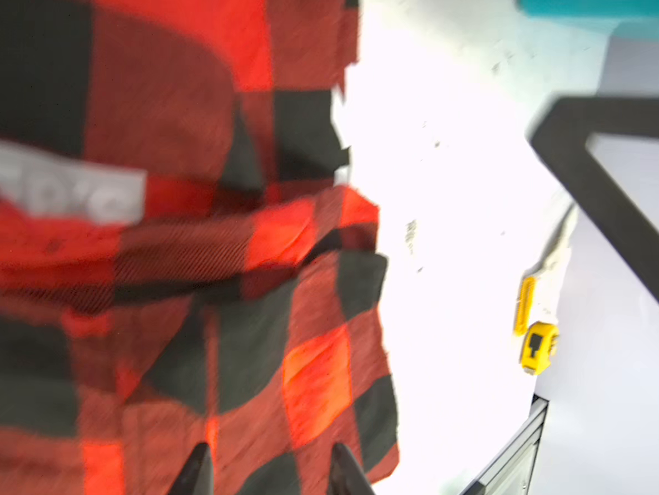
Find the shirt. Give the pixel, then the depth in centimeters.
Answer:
(40, 355), 8.8 centimeters

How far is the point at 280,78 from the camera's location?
0.15 meters

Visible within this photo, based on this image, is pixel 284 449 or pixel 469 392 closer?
pixel 284 449

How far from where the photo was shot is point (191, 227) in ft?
0.35

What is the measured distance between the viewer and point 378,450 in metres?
0.21

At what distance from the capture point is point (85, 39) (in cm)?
8.3

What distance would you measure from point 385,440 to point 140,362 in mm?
155

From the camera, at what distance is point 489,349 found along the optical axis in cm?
43.3

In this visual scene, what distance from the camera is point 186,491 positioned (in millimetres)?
71

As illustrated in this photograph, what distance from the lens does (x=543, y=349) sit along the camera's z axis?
0.50 m

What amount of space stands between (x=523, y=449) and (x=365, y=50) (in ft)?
2.08

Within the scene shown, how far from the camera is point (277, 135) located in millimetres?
154

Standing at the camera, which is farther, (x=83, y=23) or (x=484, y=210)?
(x=484, y=210)

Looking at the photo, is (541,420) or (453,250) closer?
(453,250)

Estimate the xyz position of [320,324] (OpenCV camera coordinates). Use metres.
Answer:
(-0.005, 0.031, 0.164)

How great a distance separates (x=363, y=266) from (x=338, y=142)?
0.06 m

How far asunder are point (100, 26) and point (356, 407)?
0.575ft

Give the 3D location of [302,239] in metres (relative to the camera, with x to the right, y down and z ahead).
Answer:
(-0.011, -0.003, 0.144)
